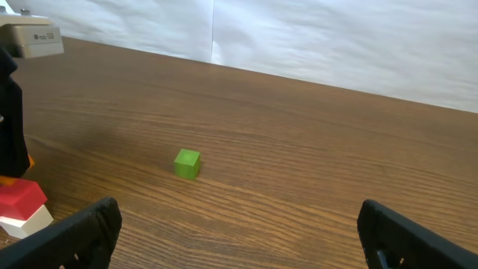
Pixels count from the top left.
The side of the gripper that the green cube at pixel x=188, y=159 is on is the left.
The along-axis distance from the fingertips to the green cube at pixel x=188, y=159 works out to 19.4 centimetres.
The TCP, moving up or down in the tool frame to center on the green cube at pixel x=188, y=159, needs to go 10.4 centimetres down.
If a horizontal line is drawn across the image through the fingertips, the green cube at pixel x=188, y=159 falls above it.
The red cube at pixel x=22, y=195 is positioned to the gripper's left.
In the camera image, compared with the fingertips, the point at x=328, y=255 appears lower.
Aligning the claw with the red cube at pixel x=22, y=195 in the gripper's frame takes 19.5 centimetres left and 7.5 centimetres down.
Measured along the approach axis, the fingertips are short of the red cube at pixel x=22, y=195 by 9.0 centimetres.
